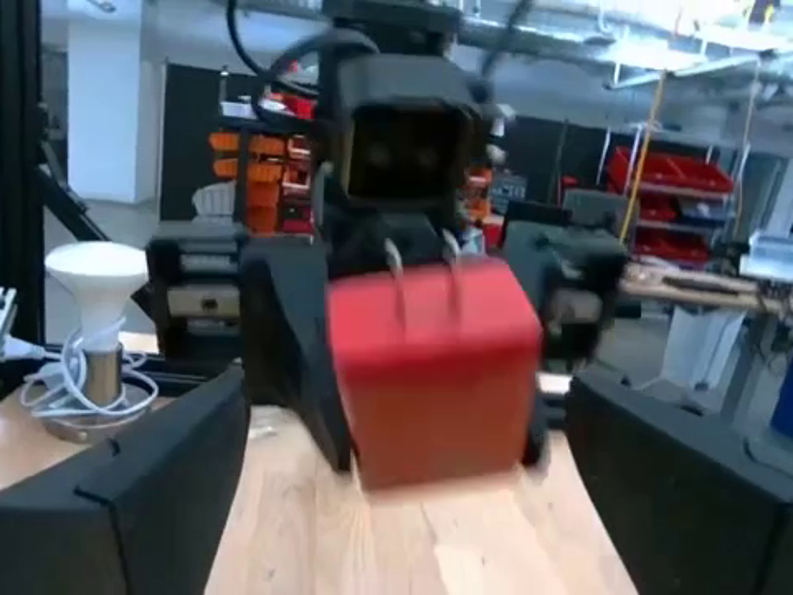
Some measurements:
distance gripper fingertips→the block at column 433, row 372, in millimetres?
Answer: The gap is 9 millimetres.
